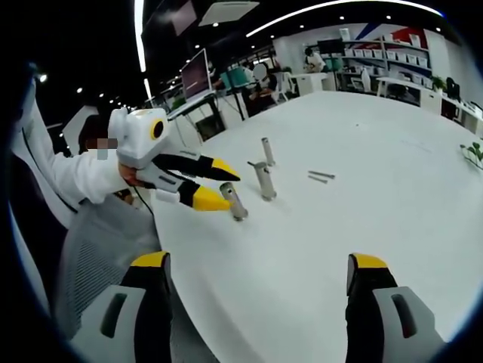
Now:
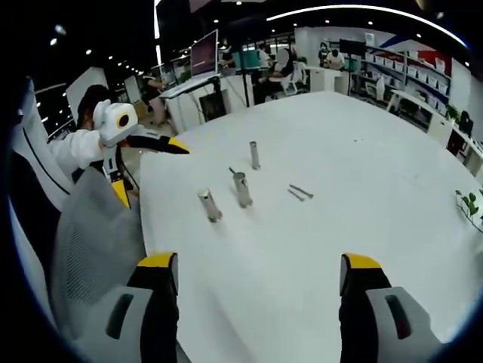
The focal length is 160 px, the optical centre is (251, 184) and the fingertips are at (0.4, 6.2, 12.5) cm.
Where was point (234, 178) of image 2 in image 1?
[255, 168]
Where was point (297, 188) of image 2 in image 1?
[317, 172]
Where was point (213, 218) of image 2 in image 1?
[239, 217]
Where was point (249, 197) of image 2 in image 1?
[273, 189]
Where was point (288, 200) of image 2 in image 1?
[311, 185]
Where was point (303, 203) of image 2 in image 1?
[326, 184]
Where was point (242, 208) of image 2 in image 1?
[267, 201]
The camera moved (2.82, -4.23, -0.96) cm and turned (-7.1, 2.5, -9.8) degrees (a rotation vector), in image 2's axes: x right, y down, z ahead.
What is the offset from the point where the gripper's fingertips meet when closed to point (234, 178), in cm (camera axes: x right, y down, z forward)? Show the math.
Same point in image 1: (255, 168)
Lens distortion: small
Without the rotation = (255, 168) rotated by (7.1, -2.5, 9.8) degrees = (252, 148)
Disparity in y = 148 − 178 = -30 px
Pixels from centre = 148 − 184 = -36 px
Depth = (focal length × move down − pixels from centre × move ahead) / disparity = (160 × (-4.23) − (-36) × (-0.96)) / (-30) = (-676.8 − 34.56) / (-30) = -711.36 / (-30) = 23.7 cm
Right of the camera = (x − centre x) × depth / focal length = (234 − 251) × 23.7 / 160 = -2.5 cm
Down from the camera = (y − centre y) × depth / focal length = (178 − 184) × 23.7 / 160 = -0.9 cm
From the fingertips = (right, down, depth) − fingertips = (-2.5, -0.9, 23.7) − (0.4, 6.2, 12.5) = (-2.9, -7.1, 11.2) cm
If I closed now, would that point be between the fingertips? no
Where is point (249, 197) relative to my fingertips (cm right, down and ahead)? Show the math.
Same point in image 1: (273, 189)
Lens distortion: small
Without the rotation = (273, 189) rotated by (7.1, -2.5, 9.8) degrees = (267, 172)
Disparity in y = 172 − 197 = -25 px
Pixels from centre = 172 − 184 = -12 px
Depth = (focal length × move down − pixels from centre × move ahead) / disparity = (160 × (-4.23) − (-12) × (-0.96)) / (-25) = (-676.8 − 11.52) / (-25) = -688.32 / (-25) = 27.5 cm
Right of the camera = (x − centre x) × depth / focal length = (249 − 251) × 27.5 / 160 = -0.3 cm
Down from the camera = (y − centre y) × depth / focal length = (197 − 184) × 27.5 / 160 = 2.2 cm
From the fingertips = (right, down, depth) − fingertips = (-0.3, 2.2, 27.5) − (0.4, 6.2, 12.5) = (-0.7, -4.0, 15.0) cm
If I closed now, would that point be between the fingertips? no
